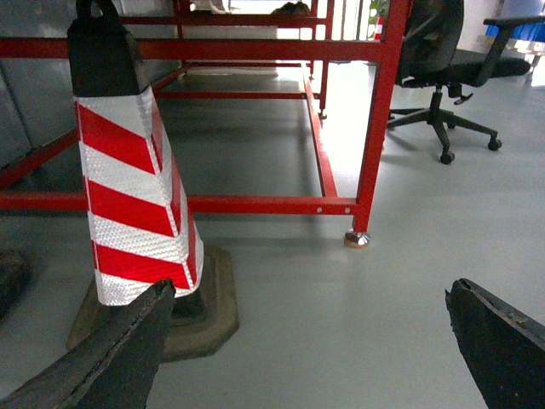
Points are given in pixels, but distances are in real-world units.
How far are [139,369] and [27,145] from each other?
1.736m

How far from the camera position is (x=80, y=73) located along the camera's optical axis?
1.763 feet

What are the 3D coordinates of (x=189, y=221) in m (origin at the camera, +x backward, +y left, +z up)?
(-0.788, 0.206, -0.024)

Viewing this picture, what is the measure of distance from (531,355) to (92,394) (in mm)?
88

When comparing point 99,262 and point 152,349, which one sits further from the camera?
point 99,262

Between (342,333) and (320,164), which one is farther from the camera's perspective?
(320,164)

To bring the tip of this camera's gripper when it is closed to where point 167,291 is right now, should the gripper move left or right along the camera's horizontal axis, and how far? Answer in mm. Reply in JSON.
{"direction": "left", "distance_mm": 41}

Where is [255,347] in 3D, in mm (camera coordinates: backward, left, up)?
(-749, 50, -299)

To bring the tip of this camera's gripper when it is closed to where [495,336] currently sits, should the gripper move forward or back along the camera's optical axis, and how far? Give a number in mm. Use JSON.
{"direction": "back", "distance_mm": 24}

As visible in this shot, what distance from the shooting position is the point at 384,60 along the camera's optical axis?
75.7cm

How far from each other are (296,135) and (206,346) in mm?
1425

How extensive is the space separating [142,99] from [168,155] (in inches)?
5.52

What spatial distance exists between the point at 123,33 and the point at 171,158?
25.1 centimetres

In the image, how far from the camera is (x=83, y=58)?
53.0 centimetres

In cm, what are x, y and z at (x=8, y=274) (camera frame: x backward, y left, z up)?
(-85.5, 68.0, -15.9)

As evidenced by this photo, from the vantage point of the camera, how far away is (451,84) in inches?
66.53

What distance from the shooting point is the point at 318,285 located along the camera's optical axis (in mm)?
917

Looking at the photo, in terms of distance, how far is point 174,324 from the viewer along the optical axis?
75.4cm

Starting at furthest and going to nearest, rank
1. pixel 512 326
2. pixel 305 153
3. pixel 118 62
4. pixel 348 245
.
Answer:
1. pixel 305 153
2. pixel 348 245
3. pixel 118 62
4. pixel 512 326

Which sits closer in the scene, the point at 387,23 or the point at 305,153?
the point at 387,23

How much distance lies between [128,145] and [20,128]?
1.166 m

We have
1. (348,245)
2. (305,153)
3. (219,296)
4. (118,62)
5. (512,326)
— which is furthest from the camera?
(305,153)

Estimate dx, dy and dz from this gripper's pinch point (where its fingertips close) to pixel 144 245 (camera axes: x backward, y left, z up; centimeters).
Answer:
(-57.0, 27.4, -4.5)

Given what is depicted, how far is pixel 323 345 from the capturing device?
0.755 m

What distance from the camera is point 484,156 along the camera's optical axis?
168.6 cm

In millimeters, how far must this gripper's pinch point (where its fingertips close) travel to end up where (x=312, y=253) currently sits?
942

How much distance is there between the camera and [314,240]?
108.4 centimetres
